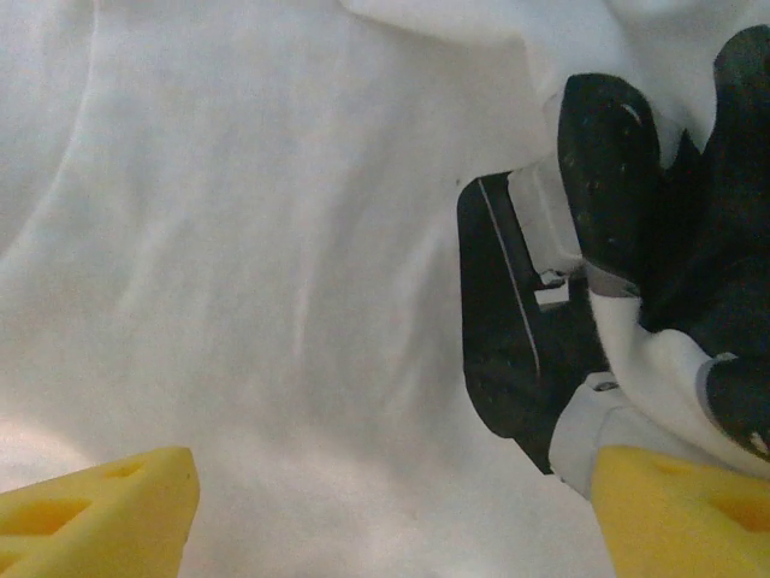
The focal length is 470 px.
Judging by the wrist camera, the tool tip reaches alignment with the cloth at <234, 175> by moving up.
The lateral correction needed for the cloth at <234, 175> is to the left.
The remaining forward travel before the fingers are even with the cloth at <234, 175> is five centimetres.
